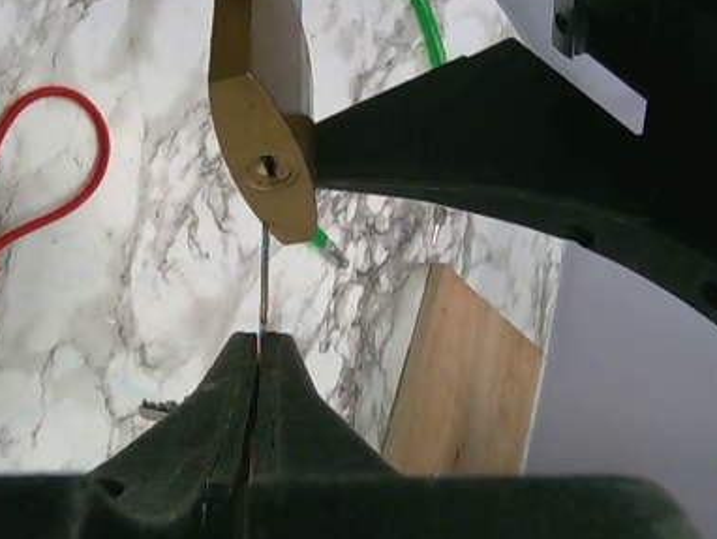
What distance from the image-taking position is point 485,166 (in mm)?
180

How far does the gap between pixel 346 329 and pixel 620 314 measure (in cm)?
39.8

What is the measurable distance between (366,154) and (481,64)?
43 millimetres

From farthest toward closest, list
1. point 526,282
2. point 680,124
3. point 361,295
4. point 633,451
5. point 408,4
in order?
point 526,282 → point 633,451 → point 408,4 → point 361,295 → point 680,124

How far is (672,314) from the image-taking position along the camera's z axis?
81.2 centimetres

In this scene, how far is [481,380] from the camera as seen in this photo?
716 millimetres

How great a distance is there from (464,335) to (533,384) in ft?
0.510

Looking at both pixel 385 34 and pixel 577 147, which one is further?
pixel 385 34

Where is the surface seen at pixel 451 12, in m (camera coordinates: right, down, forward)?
(0.088, -0.246, 0.707)

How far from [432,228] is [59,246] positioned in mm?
369

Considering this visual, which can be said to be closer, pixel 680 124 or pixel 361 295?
pixel 680 124

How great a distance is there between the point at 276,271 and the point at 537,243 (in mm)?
412

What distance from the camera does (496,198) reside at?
0.587ft

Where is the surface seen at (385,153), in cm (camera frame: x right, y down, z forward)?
(0.7, -3.0, 18.8)

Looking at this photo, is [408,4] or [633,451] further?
[633,451]

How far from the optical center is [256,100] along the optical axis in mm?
139

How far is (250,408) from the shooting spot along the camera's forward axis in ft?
0.332

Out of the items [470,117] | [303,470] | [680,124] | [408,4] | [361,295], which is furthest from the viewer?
[408,4]

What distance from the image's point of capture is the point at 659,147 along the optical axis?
176 mm

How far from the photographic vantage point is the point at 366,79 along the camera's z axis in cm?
60.4

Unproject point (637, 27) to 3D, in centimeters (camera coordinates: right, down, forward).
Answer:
(6.1, -5.3, 16.5)

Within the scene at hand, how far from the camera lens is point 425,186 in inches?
7.18
